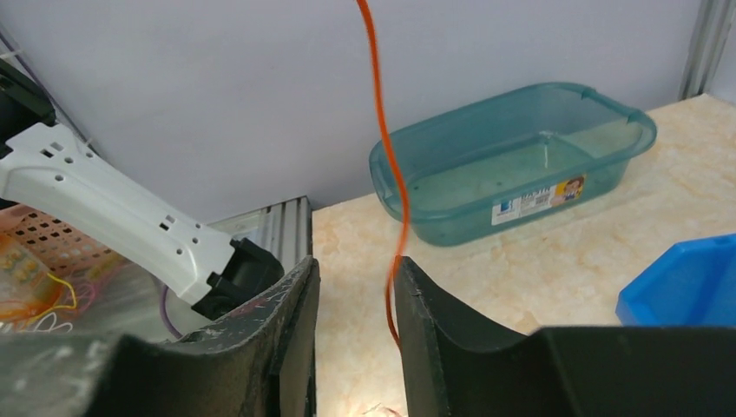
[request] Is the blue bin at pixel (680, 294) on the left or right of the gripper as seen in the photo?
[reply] Right
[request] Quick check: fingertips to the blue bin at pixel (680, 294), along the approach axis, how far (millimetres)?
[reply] 73 mm
